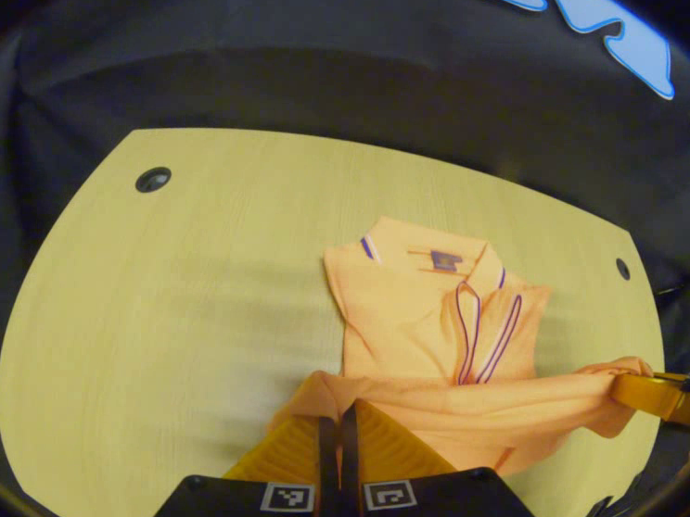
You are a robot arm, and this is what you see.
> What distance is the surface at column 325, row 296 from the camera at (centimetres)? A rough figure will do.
Somewhere near 33 centimetres.
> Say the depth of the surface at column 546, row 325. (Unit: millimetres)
Roughly 339 millimetres.
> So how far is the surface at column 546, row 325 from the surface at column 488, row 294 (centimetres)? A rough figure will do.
Just about 12 centimetres.
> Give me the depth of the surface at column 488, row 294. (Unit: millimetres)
The camera is 341 millimetres from the surface at column 488, row 294.
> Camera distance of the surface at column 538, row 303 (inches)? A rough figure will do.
Roughly 14 inches from the viewpoint.
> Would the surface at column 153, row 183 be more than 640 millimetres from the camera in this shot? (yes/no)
no
